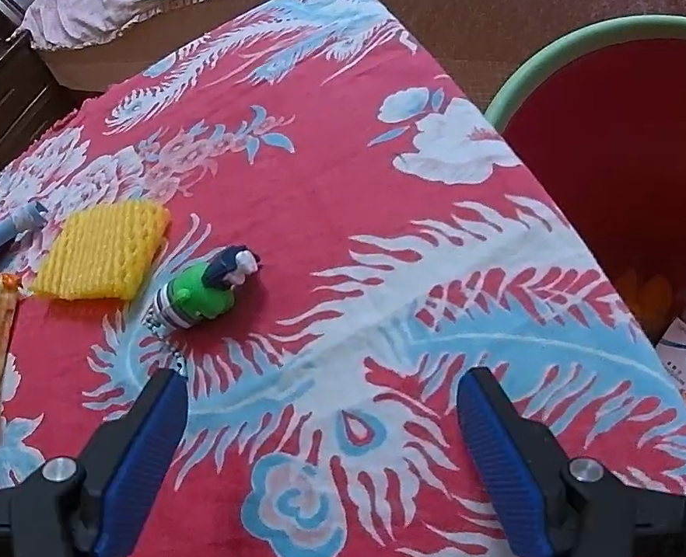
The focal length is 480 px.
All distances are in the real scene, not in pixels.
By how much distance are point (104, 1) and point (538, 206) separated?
1.36 m

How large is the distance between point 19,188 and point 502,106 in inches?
15.07

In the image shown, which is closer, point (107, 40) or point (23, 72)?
point (107, 40)

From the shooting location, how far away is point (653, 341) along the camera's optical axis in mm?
334

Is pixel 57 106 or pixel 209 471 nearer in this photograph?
pixel 209 471

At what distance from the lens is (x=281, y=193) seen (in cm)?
20.5

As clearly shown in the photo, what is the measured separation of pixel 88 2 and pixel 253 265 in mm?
1448

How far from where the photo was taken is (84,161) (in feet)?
1.01

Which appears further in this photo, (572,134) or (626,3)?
(626,3)

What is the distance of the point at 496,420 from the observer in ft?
0.32

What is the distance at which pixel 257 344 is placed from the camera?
16.7 cm

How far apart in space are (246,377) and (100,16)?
52.15 inches

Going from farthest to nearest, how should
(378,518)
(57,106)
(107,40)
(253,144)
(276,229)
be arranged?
(57,106) > (107,40) > (253,144) > (276,229) > (378,518)

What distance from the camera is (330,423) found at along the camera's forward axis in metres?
0.14

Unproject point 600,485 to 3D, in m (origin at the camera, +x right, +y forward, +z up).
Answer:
(0.048, 0.073, -0.039)

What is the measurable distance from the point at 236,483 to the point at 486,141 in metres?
0.15

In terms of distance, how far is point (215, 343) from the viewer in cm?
17.4

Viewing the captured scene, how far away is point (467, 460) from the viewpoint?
12.1cm

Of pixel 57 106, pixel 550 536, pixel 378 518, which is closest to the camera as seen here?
pixel 550 536

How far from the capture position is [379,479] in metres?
0.13

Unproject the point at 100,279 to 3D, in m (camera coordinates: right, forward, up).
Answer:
(-0.109, 0.196, -0.001)

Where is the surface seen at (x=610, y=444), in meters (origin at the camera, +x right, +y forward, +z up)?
(0.071, 0.107, -0.045)
